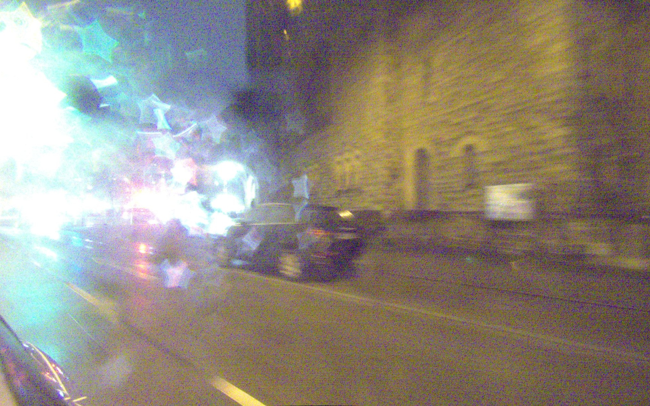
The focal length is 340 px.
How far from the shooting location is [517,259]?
8.69 metres

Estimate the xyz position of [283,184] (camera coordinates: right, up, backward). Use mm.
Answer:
(-3018, 1415, -28148)

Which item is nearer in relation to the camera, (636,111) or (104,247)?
(636,111)

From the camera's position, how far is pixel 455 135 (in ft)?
38.4

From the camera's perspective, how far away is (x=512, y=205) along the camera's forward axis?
30.6ft

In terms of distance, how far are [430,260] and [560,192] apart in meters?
3.63

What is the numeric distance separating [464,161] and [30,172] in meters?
82.1

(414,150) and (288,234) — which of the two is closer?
(288,234)

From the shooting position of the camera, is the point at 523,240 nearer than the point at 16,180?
Yes

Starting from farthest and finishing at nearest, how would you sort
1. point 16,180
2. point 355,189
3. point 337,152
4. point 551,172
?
point 16,180, point 337,152, point 355,189, point 551,172

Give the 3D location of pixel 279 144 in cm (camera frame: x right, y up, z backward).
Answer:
(-339, 473, -2851)

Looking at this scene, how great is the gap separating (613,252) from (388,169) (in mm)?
7951

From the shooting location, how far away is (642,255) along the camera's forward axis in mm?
6873

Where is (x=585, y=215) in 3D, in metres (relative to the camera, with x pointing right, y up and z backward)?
(6.18, -0.32, -7.87)

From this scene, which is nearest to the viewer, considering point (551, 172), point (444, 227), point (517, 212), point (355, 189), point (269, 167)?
point (551, 172)

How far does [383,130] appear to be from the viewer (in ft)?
46.2

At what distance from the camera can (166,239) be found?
17196 millimetres

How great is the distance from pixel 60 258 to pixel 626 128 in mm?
16954

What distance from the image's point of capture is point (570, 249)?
8186mm

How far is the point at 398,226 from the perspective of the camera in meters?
11.5

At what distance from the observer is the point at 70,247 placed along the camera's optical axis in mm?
14470

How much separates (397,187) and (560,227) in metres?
6.58

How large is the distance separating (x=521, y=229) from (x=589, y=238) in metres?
1.63
